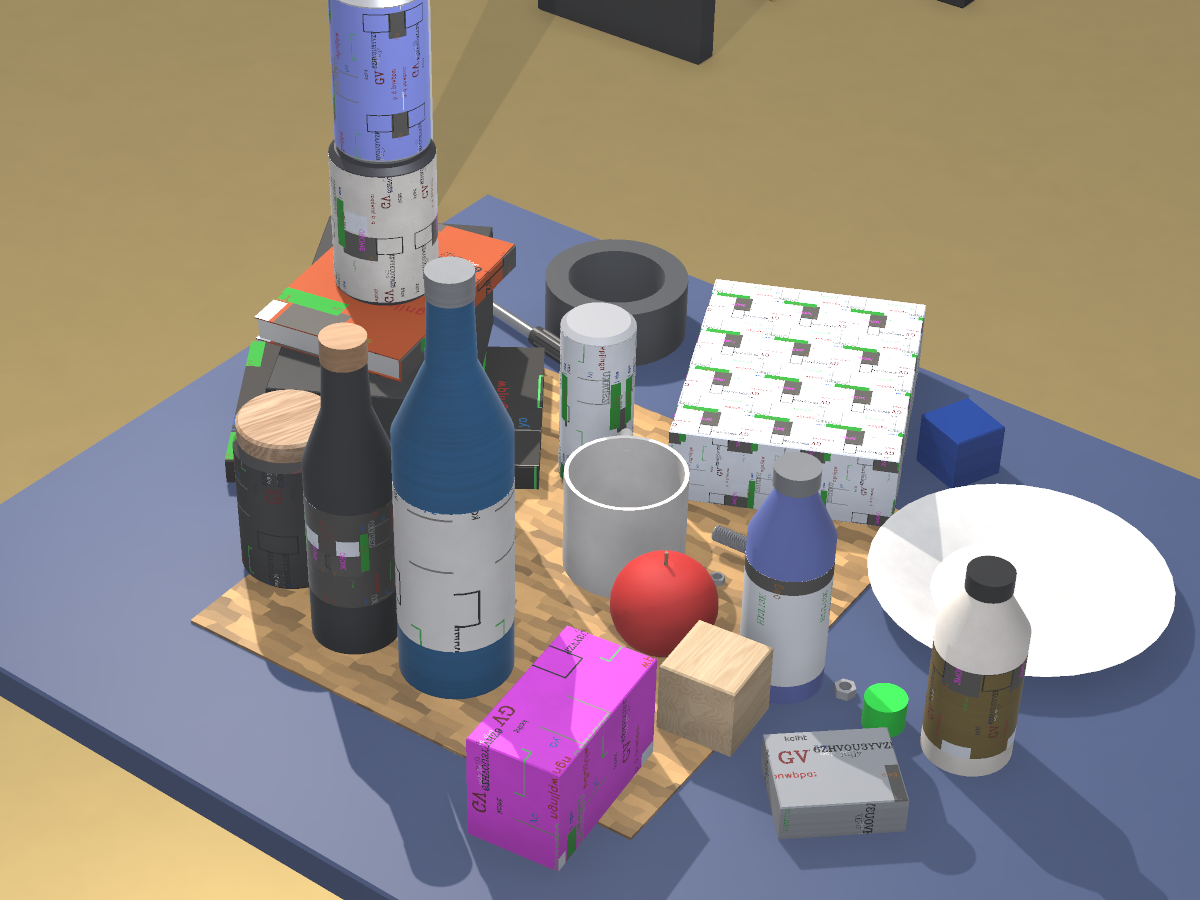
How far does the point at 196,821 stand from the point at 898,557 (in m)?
1.14

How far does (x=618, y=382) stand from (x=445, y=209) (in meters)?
1.95

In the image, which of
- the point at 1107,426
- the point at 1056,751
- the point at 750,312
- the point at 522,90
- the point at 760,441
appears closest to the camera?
the point at 1056,751

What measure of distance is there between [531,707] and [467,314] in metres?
0.24

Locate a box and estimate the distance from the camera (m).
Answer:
(834, 783), 1.482 m

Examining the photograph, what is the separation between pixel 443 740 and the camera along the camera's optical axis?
154.2cm

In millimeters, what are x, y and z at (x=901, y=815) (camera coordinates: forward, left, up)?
(1479, -182, -221)

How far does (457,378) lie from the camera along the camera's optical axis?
145.2 centimetres

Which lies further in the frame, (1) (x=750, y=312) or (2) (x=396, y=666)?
(1) (x=750, y=312)

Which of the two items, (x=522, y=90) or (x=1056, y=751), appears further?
(x=522, y=90)

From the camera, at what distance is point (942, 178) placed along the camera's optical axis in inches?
145.94

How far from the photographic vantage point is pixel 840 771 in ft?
4.89

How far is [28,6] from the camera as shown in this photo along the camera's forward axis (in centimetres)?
411.4

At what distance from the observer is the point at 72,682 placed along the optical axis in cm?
158.2

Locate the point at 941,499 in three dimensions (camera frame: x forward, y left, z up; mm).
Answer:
(1729, -242, -35)

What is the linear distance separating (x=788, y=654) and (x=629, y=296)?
49.0 cm

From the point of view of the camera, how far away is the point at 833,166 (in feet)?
12.24

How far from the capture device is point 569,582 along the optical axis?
1.67m

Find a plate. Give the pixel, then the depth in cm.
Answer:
(1058, 558), 170.1 cm
